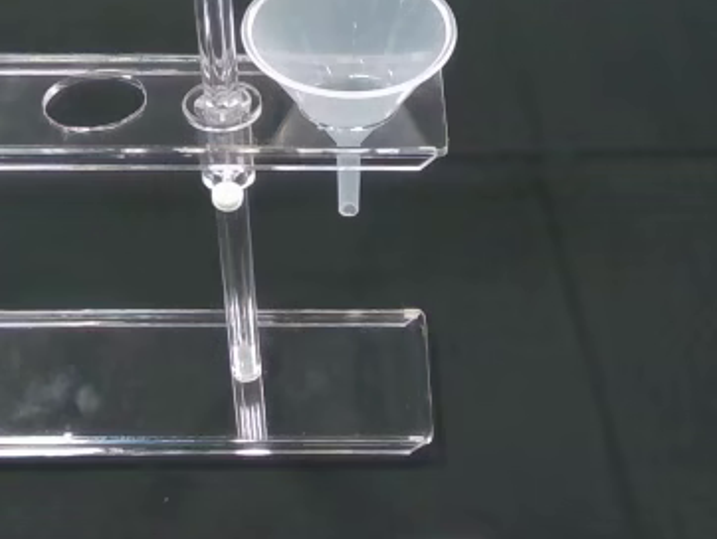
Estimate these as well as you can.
Measured in 3D, the distance from the point at <620, 106> to the point at <716, 88> is 0.076 metres.
Between the point at <716, 88> and the point at <341, 316>, the object deeper in the scene is the point at <716, 88>.
The picture puts the point at <115, 456> at a depth of 0.618 metres.
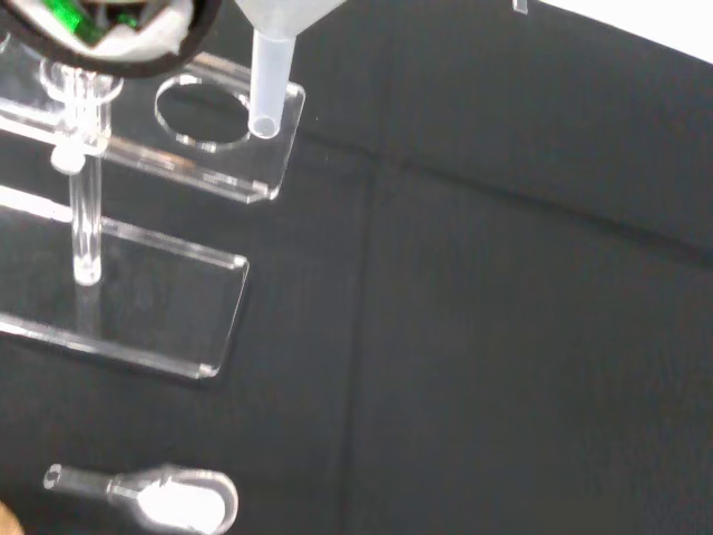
Measured in 3D, the distance from the point at <591, 318> to the point at <61, 349> is 0.417 metres.
Between the point at <591, 318> and the point at <285, 284>, the object deeper in the scene is the point at <591, 318>.
The picture puts the point at <372, 262> at a depth of 0.542 metres.
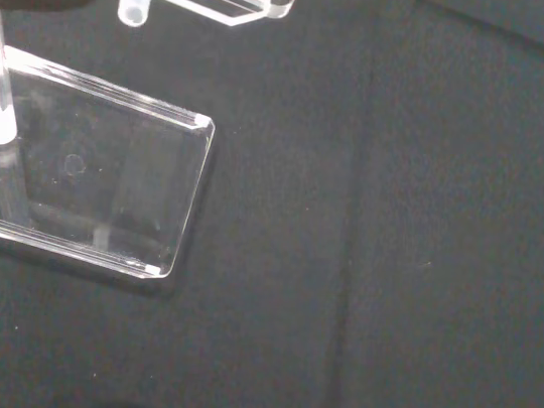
Measured in 3D, the distance from the point at <335, 390> to the point at <12, 379> is 0.150 metres.
Between the point at <335, 390> and the point at <12, 379>, the object deeper in the scene is the point at <335, 390>.
The picture puts the point at <377, 32> at a depth of 0.412 metres.
